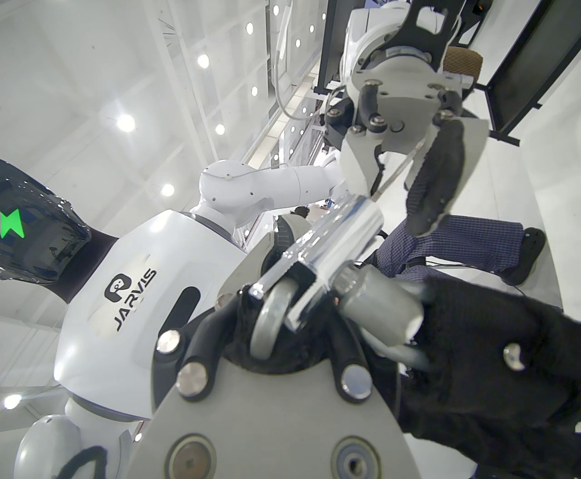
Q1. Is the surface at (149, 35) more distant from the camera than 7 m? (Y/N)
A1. N

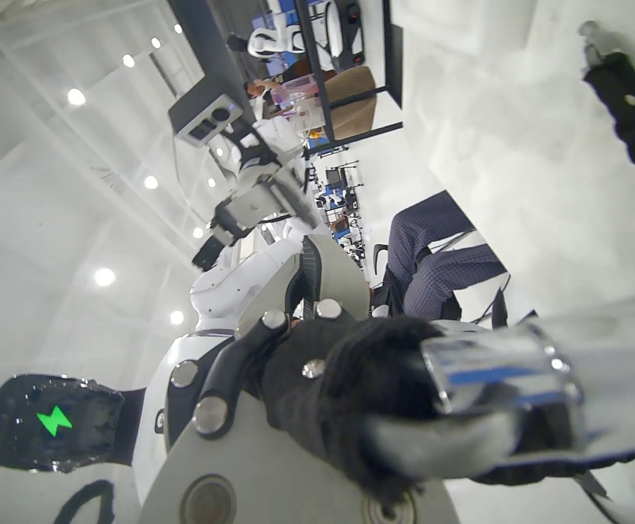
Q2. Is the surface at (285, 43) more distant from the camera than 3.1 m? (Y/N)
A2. N

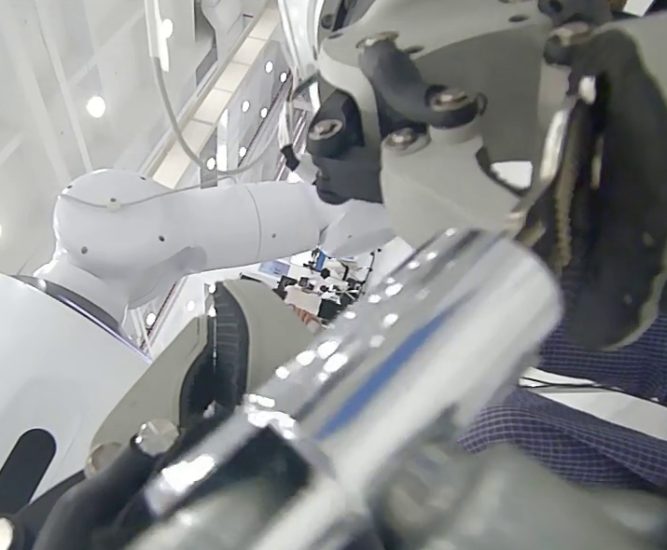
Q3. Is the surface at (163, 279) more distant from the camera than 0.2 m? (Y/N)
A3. Y

